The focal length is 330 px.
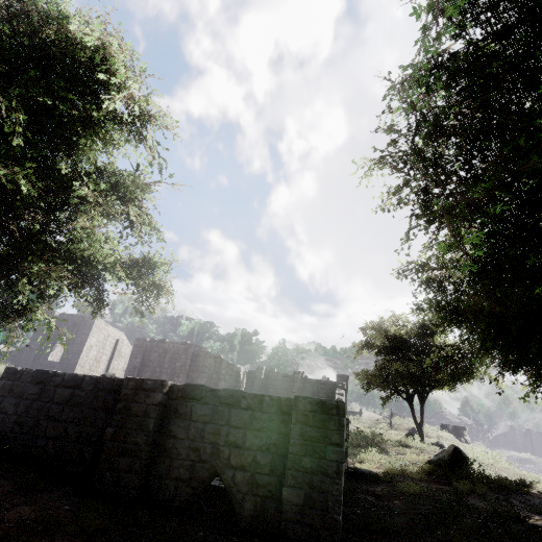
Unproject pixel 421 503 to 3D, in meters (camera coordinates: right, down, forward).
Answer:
(4.32, 6.68, 9.29)

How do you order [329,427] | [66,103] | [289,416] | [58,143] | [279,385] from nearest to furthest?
[66,103] < [58,143] < [329,427] < [289,416] < [279,385]

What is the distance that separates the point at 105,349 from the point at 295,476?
113 feet

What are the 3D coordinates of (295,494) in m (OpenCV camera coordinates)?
(0.56, 5.11, 7.47)

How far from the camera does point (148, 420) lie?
29.5ft

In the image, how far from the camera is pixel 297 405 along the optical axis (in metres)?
8.35

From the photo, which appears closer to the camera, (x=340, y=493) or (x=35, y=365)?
(x=340, y=493)

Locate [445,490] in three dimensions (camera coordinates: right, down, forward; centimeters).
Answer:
(593, 746, 1100)

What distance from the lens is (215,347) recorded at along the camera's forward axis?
202 ft

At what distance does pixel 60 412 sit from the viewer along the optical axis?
10.0 metres

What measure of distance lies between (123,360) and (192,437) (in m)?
35.2

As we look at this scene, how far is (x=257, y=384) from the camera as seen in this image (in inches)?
1459

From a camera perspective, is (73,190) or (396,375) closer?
(73,190)

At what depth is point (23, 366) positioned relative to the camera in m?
32.5

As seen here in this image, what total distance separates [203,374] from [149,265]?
2269cm

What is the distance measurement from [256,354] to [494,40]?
242ft

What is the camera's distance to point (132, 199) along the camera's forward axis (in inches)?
359

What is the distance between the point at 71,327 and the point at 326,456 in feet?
112

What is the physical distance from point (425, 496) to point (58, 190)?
13026 millimetres

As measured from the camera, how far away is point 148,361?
105ft

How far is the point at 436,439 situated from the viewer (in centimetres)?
2682

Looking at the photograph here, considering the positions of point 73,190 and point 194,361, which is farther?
point 194,361

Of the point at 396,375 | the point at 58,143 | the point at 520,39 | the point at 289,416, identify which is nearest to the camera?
the point at 520,39
